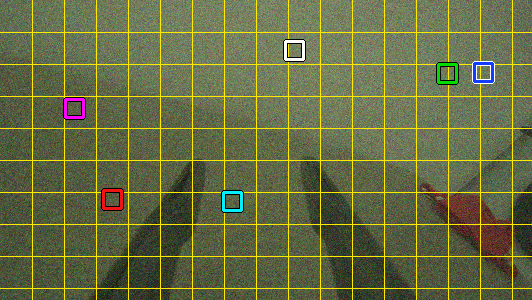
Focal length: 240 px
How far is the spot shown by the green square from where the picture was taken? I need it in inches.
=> 27.7
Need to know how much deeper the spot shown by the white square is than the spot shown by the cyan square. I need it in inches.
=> 11.8
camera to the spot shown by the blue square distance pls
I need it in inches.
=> 29.2
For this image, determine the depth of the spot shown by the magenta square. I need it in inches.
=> 9.9
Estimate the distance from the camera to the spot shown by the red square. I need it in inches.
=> 7.3
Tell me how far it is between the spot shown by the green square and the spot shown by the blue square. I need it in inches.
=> 6.4
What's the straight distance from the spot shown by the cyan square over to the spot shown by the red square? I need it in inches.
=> 4.1
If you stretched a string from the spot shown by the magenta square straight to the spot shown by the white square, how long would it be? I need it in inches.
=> 17.1
